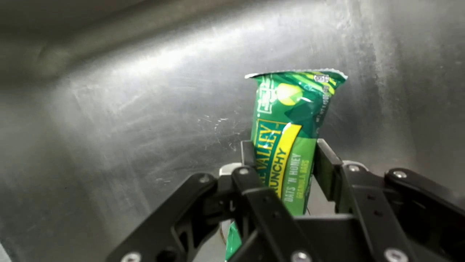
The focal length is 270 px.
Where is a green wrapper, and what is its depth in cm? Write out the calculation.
Pixel: (296, 92)
Edges: (295, 71), (306, 206)
Size in pixels = sqrt((306 - 295)^2 + (206 - 71)^2) = 135 px
True size: about 8.0 cm
Distance = focal length * true size / size in pixels = 270 * 8.0 / 135 = 16.0 cm
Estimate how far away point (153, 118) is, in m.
0.303
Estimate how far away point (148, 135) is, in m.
0.309
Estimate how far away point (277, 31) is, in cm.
26.8
